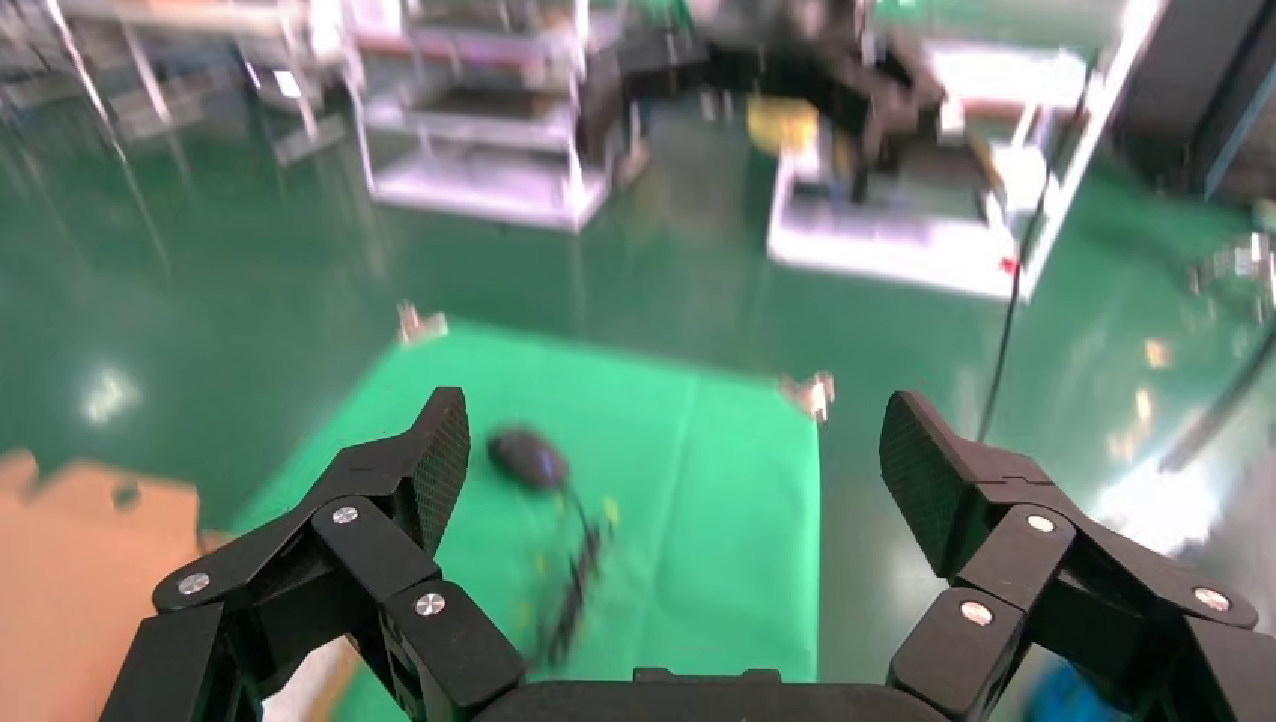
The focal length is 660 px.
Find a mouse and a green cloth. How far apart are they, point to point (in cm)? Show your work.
Mouse: pixel (524, 455), depth ≈ 67.7 cm
Green cloth: pixel (683, 442), depth ≈ 73.1 cm
Difference in the image plane ≈ 16.8 cm
Depth difference = 73.1 - 67.7 = 5.4 cm
Straight-line distance = √(difference in the image plane² + depth difference²) = √(16.8² + 5.4²) = 17.6 cm
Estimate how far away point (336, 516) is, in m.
0.10
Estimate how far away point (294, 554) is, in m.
0.10
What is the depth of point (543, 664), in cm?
53.8
